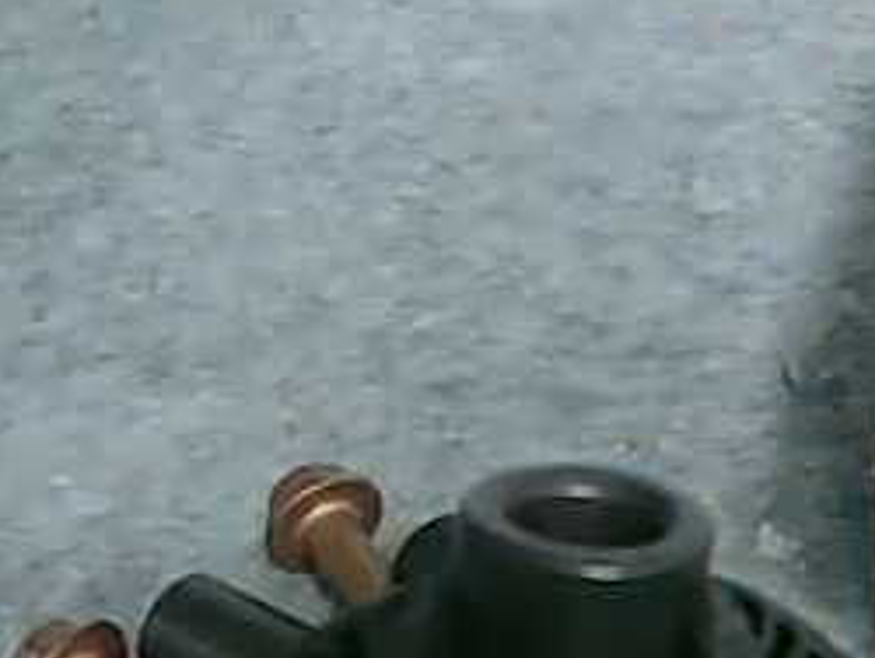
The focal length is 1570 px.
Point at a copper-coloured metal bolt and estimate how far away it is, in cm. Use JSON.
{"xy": [323, 512], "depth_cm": 26.1}
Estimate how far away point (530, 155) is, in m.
0.353
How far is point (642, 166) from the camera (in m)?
0.346
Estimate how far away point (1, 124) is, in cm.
38.7
